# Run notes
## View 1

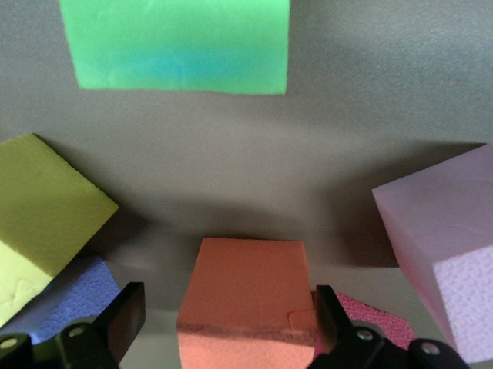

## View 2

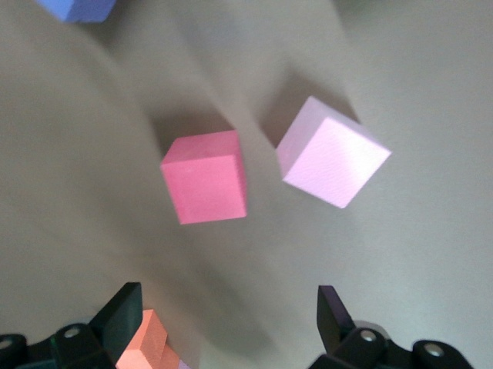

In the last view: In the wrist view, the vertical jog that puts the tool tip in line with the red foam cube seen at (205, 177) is 2.5 inches up.
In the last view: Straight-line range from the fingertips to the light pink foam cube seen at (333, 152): 5.2 inches.
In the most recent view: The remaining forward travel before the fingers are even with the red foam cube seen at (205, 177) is 3.4 inches.
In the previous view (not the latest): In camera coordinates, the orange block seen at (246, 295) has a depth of 5.4 inches.
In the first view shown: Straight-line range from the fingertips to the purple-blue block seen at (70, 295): 3.4 inches.
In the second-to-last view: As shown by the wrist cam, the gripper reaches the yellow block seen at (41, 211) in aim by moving up.
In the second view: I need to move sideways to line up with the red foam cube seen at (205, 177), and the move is 1.0 inches to the left.
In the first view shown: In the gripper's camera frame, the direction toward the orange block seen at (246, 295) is up.
